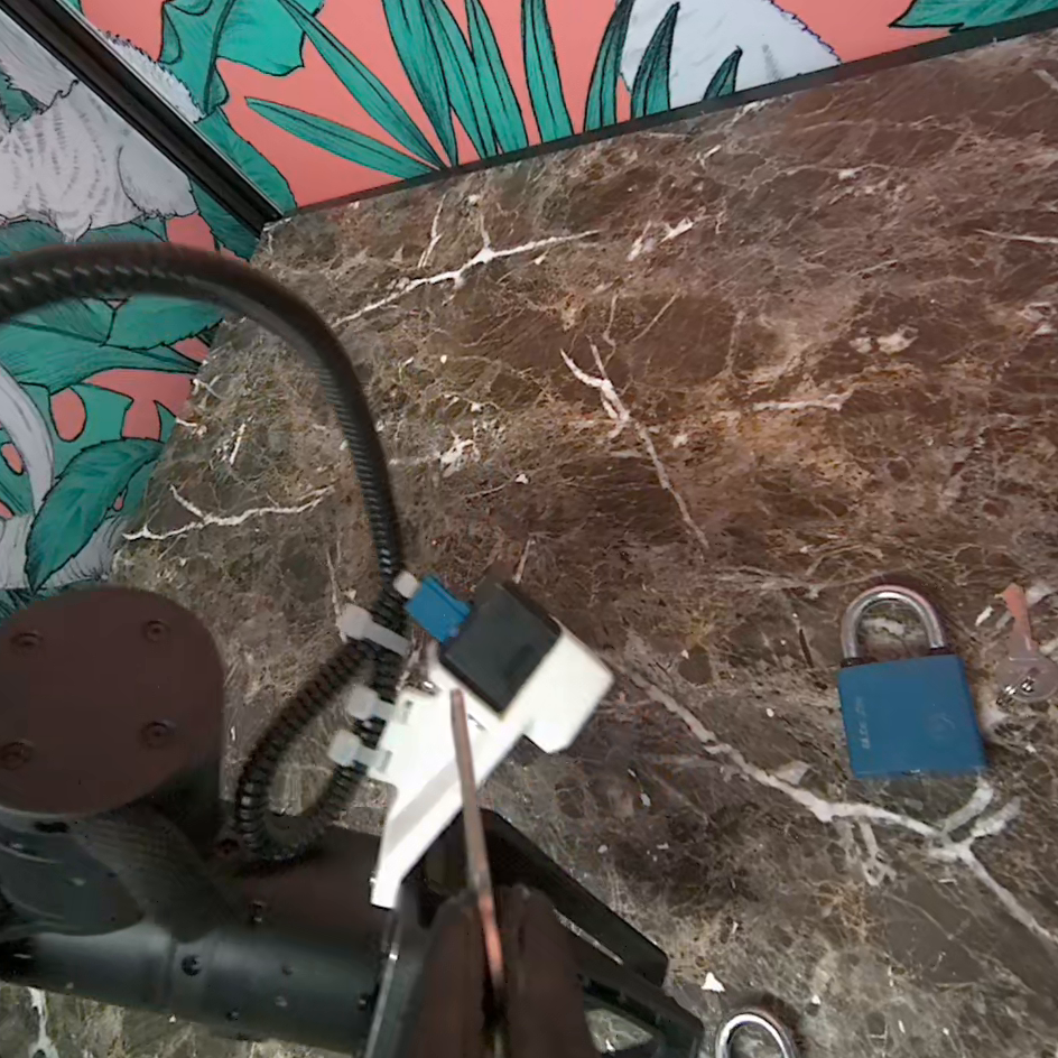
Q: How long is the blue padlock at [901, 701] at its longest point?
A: 7.1 centimetres
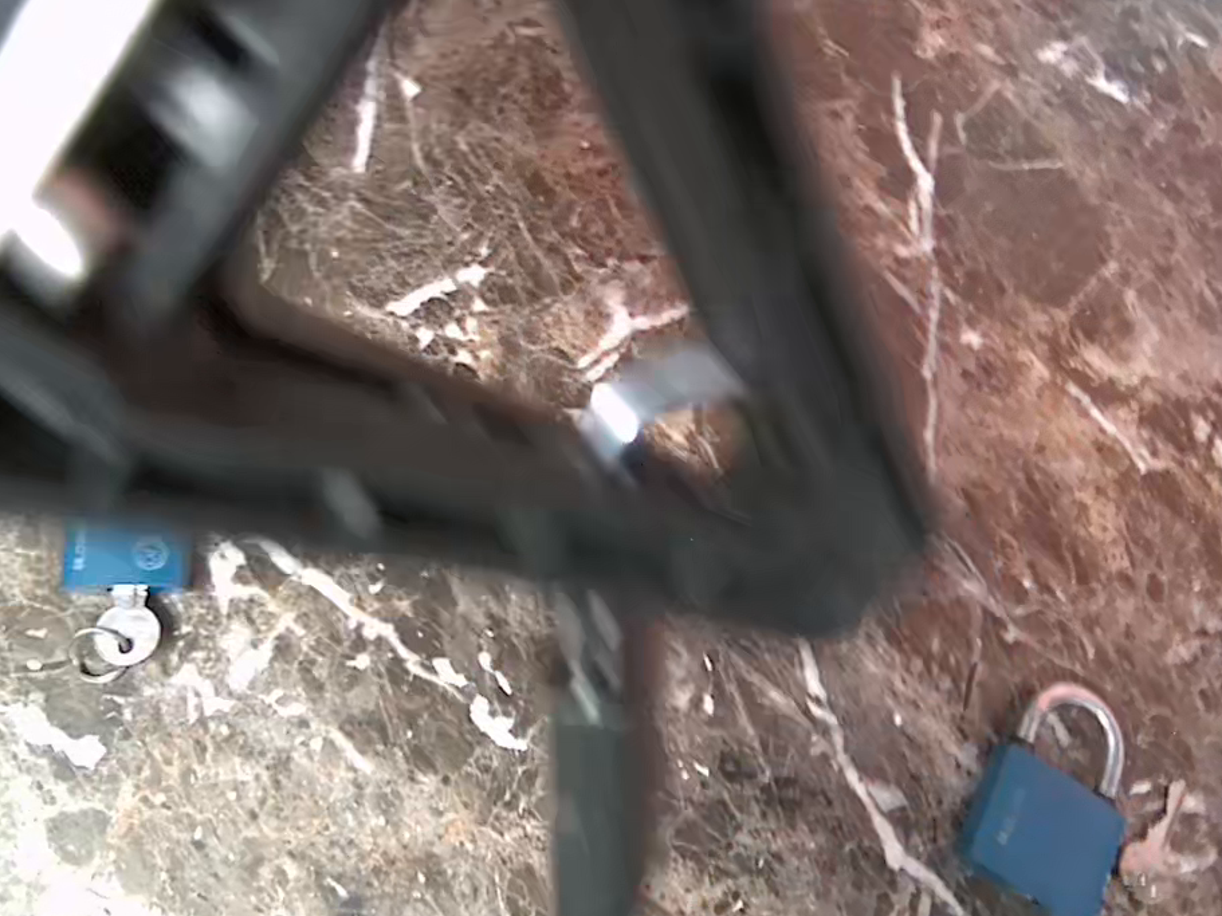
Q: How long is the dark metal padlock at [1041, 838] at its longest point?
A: 7.1 centimetres
